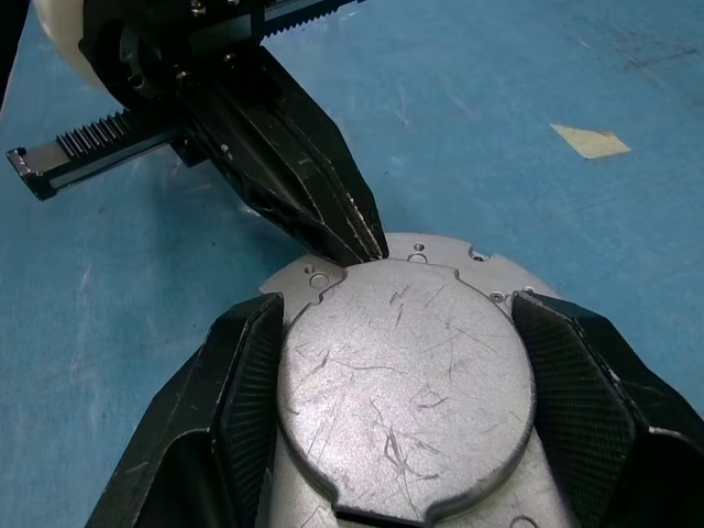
camera-nearest of pixel <487, 237> and pixel <504, 376>: Pixel <504, 376>
nearer to lens (pixel <499, 157> / pixel <417, 366>): Pixel <417, 366>
camera range to pixel <356, 112>: 22cm
pixel <486, 387> depth value: 8cm
d(pixel <284, 90>, pixel <486, 387>): 9cm
real distance pixel <356, 112> to pixel <499, 157>: 8cm
measured depth of pixel <284, 90>: 12cm
